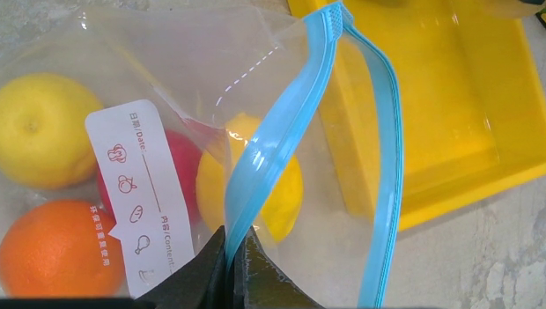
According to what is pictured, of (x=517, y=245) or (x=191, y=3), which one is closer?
(x=191, y=3)

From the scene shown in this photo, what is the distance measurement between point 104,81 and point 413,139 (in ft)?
1.010

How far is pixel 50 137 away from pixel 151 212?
0.292ft

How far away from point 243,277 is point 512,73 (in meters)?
0.436

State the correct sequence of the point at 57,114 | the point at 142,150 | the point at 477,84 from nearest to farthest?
the point at 142,150
the point at 57,114
the point at 477,84

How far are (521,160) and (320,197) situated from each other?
0.794 ft

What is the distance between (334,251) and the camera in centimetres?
35.1

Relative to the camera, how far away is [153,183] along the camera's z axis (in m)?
0.185

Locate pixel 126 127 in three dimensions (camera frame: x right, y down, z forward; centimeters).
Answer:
(-7.2, -1.3, 18.2)

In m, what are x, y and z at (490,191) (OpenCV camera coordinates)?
(0.203, 0.035, 0.358)

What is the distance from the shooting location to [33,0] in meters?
0.288

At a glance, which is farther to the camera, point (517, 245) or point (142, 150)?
point (517, 245)

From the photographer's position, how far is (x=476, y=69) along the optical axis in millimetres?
450

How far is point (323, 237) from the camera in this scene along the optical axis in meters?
0.349

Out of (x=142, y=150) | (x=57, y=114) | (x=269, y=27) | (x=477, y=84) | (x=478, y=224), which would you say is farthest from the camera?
(x=477, y=84)

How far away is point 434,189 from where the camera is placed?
393 mm

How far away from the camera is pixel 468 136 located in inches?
17.32

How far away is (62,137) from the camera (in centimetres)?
22.3

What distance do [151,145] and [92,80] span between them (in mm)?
148

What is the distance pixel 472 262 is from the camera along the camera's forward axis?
1.355 ft

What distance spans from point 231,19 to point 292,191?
0.192 m

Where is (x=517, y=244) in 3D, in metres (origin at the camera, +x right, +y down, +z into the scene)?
(0.282, 0.104, 0.443)

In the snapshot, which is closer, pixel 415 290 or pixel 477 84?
pixel 415 290
